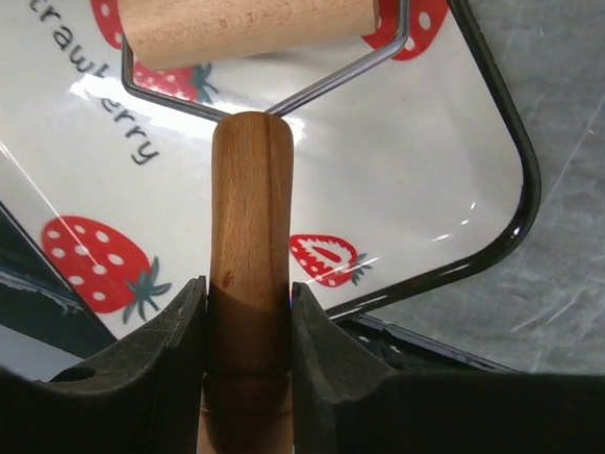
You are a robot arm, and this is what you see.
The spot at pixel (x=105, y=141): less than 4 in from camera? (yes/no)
no

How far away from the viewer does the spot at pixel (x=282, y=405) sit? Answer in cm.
about 12.4 cm

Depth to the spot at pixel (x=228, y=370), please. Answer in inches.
about 4.8 in

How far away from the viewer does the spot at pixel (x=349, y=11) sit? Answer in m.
about 0.157 m

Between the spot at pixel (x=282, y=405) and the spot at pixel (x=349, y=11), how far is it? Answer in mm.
about 129 mm

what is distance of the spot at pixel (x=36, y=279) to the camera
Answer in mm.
about 301 mm

